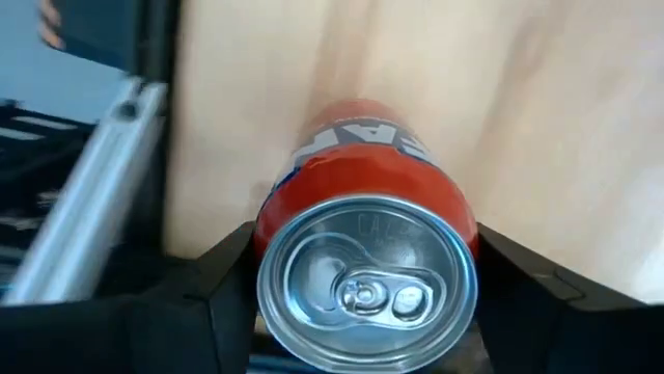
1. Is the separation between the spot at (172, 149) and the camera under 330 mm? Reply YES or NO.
YES
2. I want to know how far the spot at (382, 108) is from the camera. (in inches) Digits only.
7.5
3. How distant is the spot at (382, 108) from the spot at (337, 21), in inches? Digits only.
2.0
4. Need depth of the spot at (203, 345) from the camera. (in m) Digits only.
0.065
